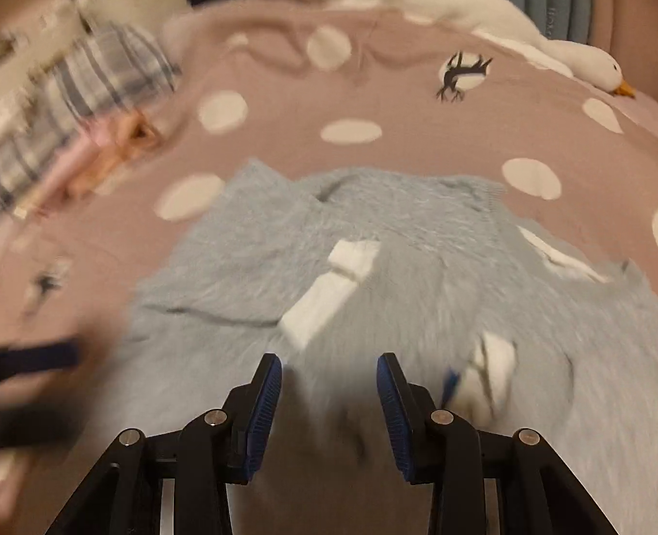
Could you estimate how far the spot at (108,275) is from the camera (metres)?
0.202 m
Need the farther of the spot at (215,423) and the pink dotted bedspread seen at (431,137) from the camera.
the pink dotted bedspread seen at (431,137)
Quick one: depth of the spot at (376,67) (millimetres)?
309 mm
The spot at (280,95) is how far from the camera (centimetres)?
32.6 cm
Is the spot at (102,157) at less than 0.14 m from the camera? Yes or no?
no
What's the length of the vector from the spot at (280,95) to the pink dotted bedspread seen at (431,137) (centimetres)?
19.2 cm
